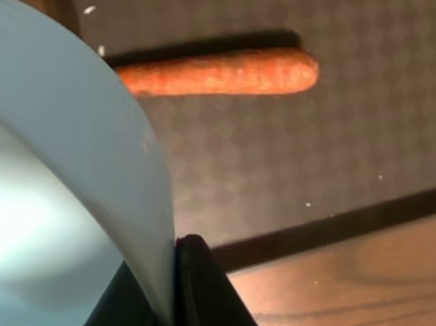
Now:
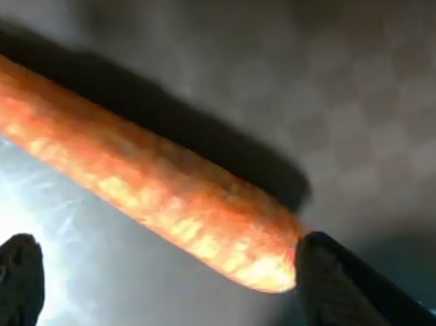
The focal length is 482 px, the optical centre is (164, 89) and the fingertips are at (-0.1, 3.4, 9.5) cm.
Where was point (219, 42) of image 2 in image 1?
[210, 1]
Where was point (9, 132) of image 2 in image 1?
[154, 89]
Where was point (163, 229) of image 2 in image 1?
[242, 87]
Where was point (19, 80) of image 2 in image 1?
[145, 67]
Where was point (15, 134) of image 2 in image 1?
[157, 89]
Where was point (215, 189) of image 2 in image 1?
[250, 56]
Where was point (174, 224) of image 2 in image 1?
[245, 80]
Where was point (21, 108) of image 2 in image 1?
[153, 76]
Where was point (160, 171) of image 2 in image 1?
[224, 63]
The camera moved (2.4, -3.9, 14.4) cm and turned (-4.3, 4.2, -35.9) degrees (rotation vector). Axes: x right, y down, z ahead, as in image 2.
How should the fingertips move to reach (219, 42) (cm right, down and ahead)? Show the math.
In image 1: (210, 1)
Lens distortion: small
Without the rotation = (210, 1) rotated by (4.3, -4.2, 35.9) degrees = (231, 0)
Shift in y = 0 - 42 = -42 px
Pixels from centre = 0 - 89 = -89 px
Depth = (focal length * move down - pixels from centre * move ahead) / shift = (482 * (-3.9) - (-89) * 14.4) / (-42) = (-1879.8 - (-1281.6)) / (-42) = -598.2 / (-42) = 14.2 cm
Right of the camera = (x - centre x) * depth / focal length = (219 - 164) * 14.2 / 482 = 1.6 cm
Down from the camera = (y - centre y) * depth / focal length = (42 - 89) * 14.2 / 482 = -1.4 cm
From the fingertips = (right, down, depth) - fingertips = (1.6, -1.4, 14.2) - (-0.1, 3.4, 9.5) = (1.7, -4.8, 4.7) cm
Between the fingers? no
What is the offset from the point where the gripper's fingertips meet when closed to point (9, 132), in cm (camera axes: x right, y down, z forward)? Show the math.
In image 1: (154, 89)
Lens distortion: small
Without the rotation = (154, 89) rotated by (4.3, -4.2, 35.9) degrees = (134, 38)
Shift in x = 134 - 9 = 125 px
Pixels from centre = 134 - 164 = -30 px
Depth = (focal length * move right - pixels from centre * move ahead) / shift = (482 * 2.4 - (-30) * 14.4) / 125 = (1156.8 - (-432)) / 125 = 1588.8 / 125 = 12.7 cm
Right of the camera = (x - centre x) * depth / focal length = (9 - 164) * 12.7 / 482 = -4.1 cm
Down from the camera = (y - centre y) * depth / focal length = (132 - 89) * 12.7 / 482 = 1.1 cm
From the fingertips = (right, down, depth) - fingertips = (-4.1, 1.1, 12.7) - (-0.1, 3.4, 9.5) = (-4.0, -2.3, 3.2) cm
Between the fingers? no
